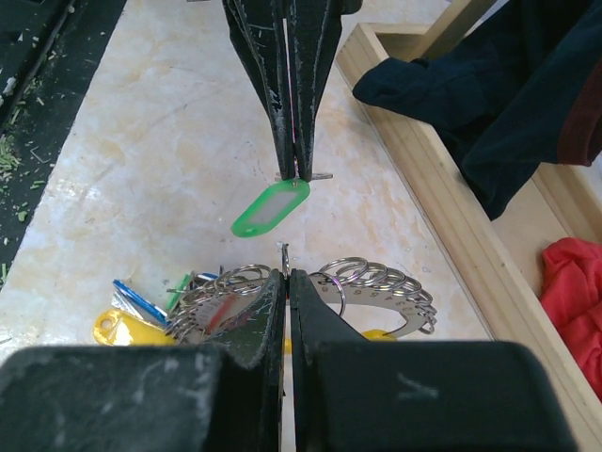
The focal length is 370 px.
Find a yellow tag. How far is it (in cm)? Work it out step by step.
Location: (116, 327)
Opposite edges: (93, 327), (159, 327)
Span in the image = 159 − 93 = 66 px
Physical span ≈ 3.7 cm
Depth = focal length × physical span / span in the image = 370 × 3.7 / 66 = 20.7 cm
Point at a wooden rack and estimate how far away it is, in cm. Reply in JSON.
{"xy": [494, 256], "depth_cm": 31.8}
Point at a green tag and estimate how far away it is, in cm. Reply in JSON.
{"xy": [285, 195], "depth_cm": 15.2}
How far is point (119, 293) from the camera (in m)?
0.227
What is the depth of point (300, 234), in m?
0.301
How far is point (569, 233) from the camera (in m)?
0.458
